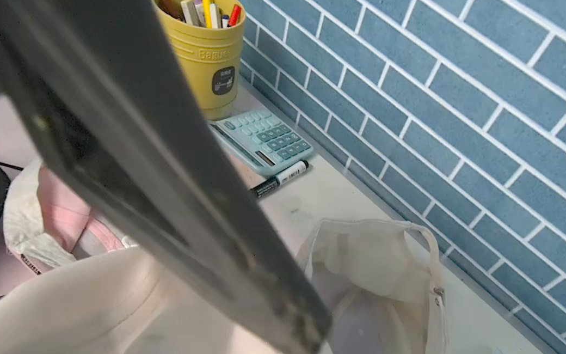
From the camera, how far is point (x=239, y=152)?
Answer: 0.544 metres.
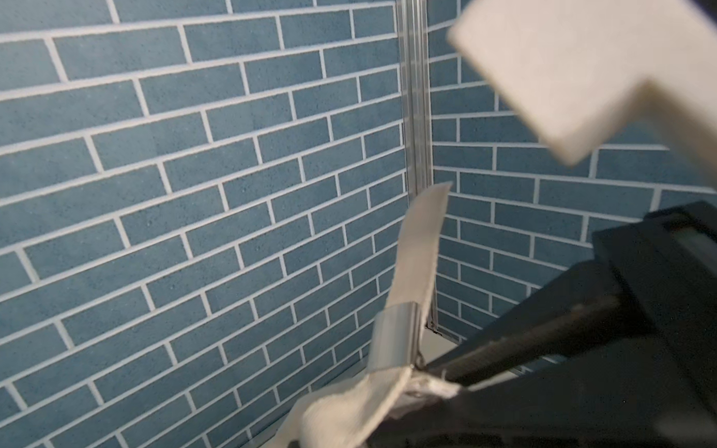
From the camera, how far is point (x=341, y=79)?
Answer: 0.542 metres.
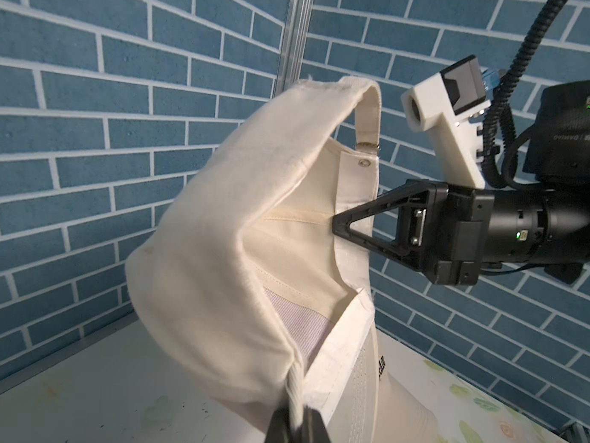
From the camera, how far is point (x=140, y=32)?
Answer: 0.371 metres.
